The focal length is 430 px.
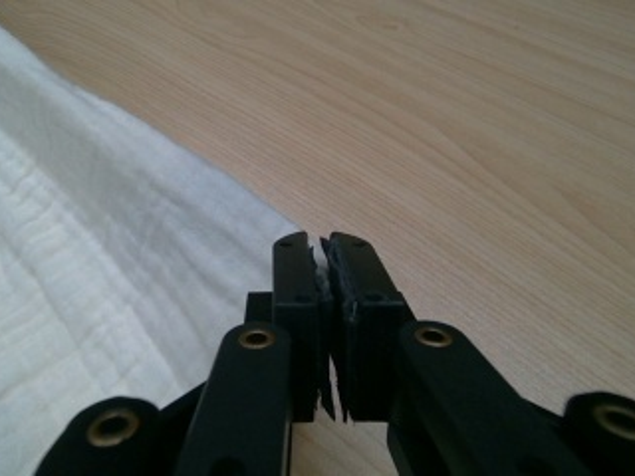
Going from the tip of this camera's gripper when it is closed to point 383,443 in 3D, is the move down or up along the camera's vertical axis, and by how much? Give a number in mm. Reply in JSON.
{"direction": "down", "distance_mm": 57}

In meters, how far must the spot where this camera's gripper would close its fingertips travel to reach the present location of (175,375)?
0.055

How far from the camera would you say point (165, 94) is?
0.227m

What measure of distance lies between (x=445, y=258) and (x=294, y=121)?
0.330 feet

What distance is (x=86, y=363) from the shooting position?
0.128 m

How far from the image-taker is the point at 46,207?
6.79 inches

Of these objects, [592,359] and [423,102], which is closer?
[592,359]

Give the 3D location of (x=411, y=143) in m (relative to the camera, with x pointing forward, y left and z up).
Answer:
(0.212, -0.045, 0.045)

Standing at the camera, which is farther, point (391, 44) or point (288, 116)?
point (391, 44)

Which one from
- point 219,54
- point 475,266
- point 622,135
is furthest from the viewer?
point 219,54

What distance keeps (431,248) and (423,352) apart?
115 millimetres

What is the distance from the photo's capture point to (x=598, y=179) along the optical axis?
0.203 meters

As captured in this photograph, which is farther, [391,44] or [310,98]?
[391,44]

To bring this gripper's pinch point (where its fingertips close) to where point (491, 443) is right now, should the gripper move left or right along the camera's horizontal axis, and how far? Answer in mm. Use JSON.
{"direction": "right", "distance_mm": 20}

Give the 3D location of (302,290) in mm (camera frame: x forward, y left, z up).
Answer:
(79, 3, -10)

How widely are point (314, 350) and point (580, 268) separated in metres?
0.144

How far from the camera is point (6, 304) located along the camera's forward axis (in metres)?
0.151

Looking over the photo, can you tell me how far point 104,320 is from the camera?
14.1 cm

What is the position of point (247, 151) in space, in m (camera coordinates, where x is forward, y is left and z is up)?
(0.203, 0.034, 0.041)

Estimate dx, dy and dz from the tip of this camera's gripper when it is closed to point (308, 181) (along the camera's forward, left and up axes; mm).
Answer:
(82, 4, 32)

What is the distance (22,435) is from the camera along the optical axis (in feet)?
0.407

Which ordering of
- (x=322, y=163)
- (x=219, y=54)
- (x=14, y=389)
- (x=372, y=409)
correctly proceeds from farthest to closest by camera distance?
(x=219, y=54)
(x=322, y=163)
(x=14, y=389)
(x=372, y=409)

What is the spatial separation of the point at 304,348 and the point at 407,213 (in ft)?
0.403

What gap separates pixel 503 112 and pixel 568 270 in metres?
0.094

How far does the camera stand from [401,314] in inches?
2.94

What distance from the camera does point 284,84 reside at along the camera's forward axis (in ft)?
0.770

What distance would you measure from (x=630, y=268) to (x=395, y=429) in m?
0.151
